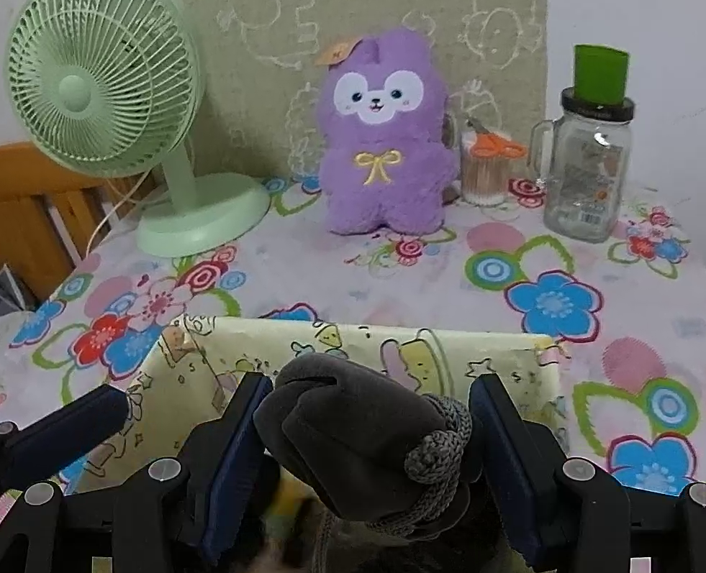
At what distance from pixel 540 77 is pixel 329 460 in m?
0.494

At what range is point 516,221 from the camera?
43.5 cm

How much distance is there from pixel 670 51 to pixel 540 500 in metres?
0.545

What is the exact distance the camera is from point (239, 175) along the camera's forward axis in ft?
1.820

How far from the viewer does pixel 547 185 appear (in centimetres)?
40.0

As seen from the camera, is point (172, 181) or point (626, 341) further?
point (172, 181)

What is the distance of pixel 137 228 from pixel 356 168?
295 millimetres

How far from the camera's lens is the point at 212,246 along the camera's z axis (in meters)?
0.466

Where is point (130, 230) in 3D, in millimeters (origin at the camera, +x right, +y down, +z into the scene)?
(-293, -71, 528)

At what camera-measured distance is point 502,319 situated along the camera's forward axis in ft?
1.093

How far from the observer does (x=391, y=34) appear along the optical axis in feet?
1.401

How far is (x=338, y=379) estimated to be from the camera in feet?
0.297

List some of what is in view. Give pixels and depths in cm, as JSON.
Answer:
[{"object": "box", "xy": [547, 390], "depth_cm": 16.8}, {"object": "grey pouch", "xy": [360, 433], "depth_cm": 8.8}]

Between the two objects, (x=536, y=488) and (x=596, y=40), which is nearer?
(x=536, y=488)

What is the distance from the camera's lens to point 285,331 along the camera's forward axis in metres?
0.213

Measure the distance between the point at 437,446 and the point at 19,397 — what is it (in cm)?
40.6

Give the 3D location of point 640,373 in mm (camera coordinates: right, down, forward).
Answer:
(207, 65, 268)

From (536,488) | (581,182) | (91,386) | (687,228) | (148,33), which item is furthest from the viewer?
(687,228)
